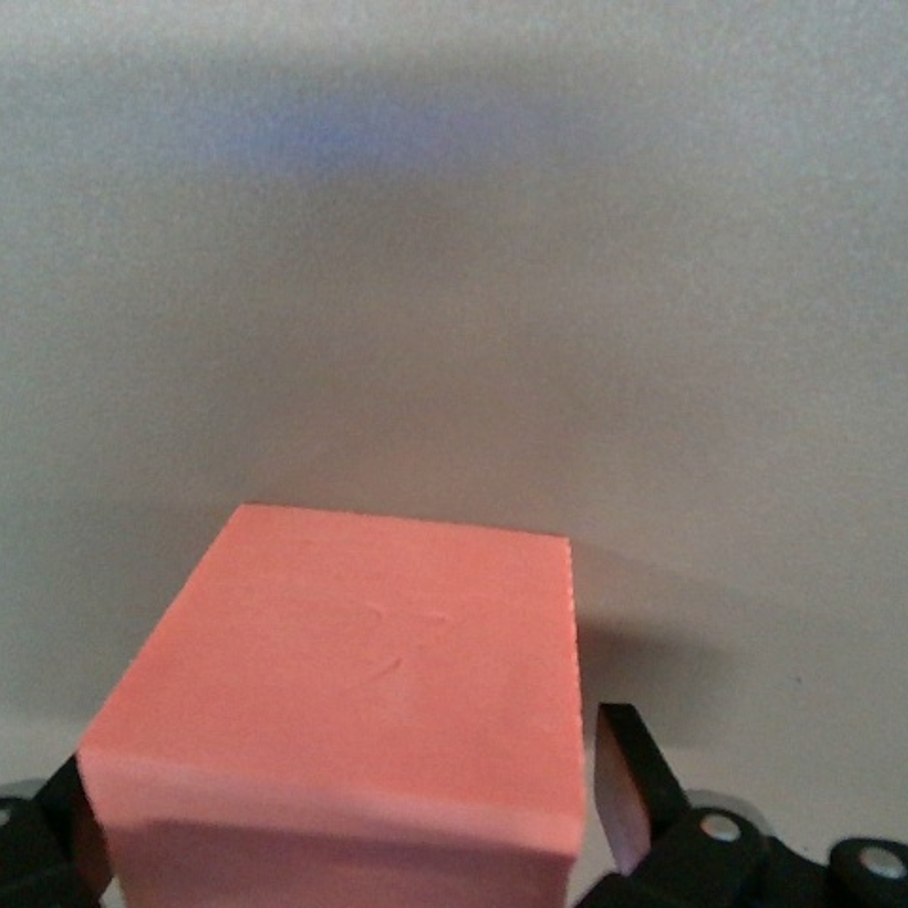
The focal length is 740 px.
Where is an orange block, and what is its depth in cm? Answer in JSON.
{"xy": [343, 723], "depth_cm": 9.4}
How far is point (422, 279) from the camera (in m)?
0.111
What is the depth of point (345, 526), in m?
0.132
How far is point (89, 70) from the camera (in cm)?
10.3
